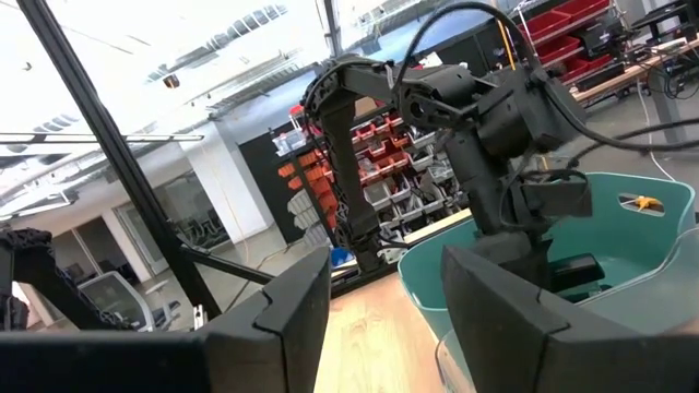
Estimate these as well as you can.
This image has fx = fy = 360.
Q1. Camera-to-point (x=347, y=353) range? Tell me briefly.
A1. Measured from the camera, point (x=347, y=353) is 0.53 m away.

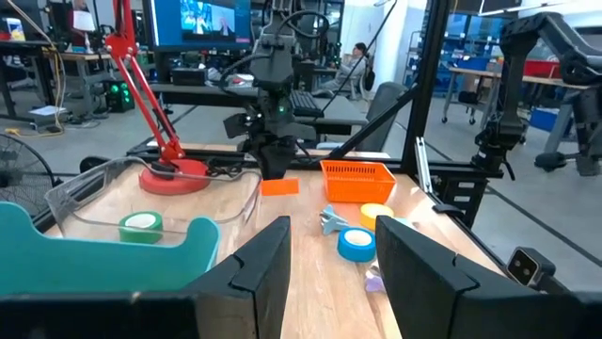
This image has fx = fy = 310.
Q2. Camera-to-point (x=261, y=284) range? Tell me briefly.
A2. Measured from the camera, point (x=261, y=284) is 0.06 m away.

